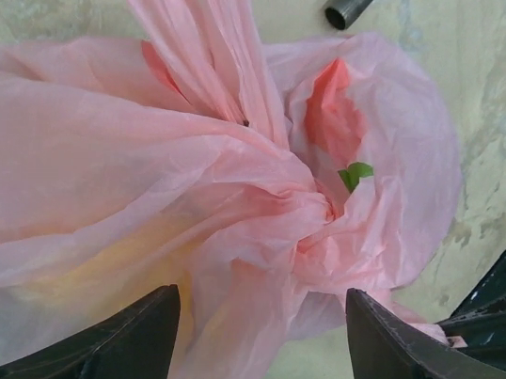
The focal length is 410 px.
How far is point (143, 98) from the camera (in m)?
0.163
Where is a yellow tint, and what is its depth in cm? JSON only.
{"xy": [95, 272], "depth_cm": 14.2}
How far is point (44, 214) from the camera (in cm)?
13.9
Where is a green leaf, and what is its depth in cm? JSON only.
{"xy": [355, 173], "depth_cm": 16.9}
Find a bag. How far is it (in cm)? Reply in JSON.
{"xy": [161, 187], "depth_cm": 13.9}
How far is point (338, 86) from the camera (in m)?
0.179
